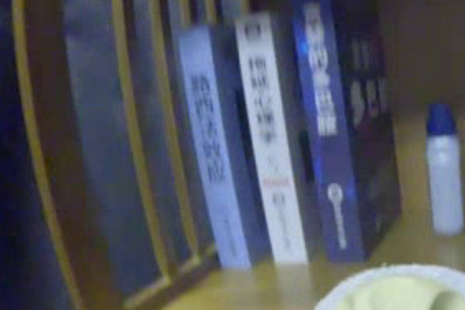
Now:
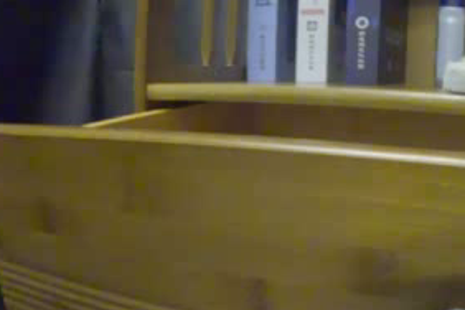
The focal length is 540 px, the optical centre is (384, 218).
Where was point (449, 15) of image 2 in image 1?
[439, 151]
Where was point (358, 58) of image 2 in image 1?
[339, 236]
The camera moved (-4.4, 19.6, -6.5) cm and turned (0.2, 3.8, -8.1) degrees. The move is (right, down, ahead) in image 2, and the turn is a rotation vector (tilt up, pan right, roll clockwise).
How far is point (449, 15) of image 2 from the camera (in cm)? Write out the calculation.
Same point in image 1: (439, 151)
Lens distortion: too large to triangulate
Depth by eye: about 56.4 cm
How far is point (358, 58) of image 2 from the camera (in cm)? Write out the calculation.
Same point in image 1: (339, 236)
Lens distortion: too large to triangulate
Depth by eye: about 52.6 cm
